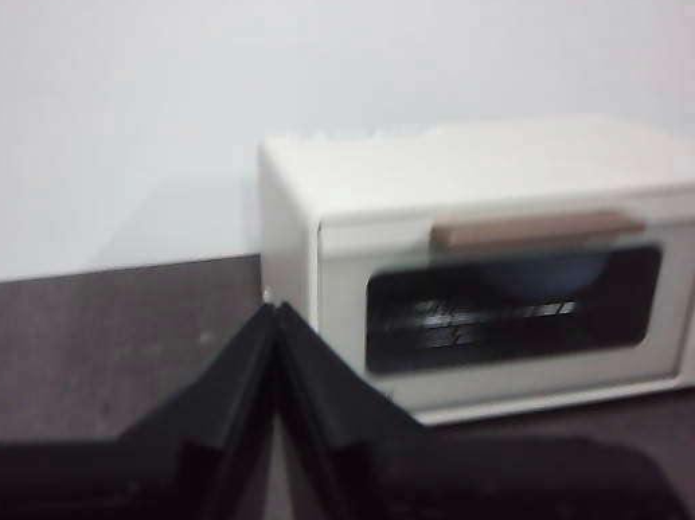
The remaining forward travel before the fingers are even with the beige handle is 25.0 cm.
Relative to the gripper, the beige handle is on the right.
